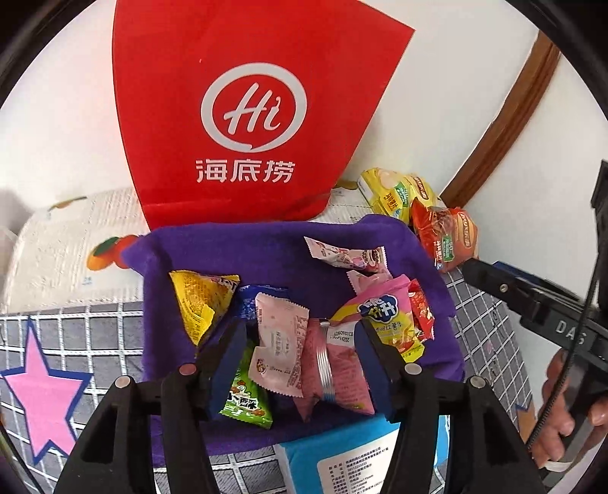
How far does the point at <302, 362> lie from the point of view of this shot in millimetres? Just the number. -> 175
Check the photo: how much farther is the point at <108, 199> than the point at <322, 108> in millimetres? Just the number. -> 82
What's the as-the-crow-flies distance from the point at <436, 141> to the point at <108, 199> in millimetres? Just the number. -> 608
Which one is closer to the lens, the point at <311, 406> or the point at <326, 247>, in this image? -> point at <311, 406>
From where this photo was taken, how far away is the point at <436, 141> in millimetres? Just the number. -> 383
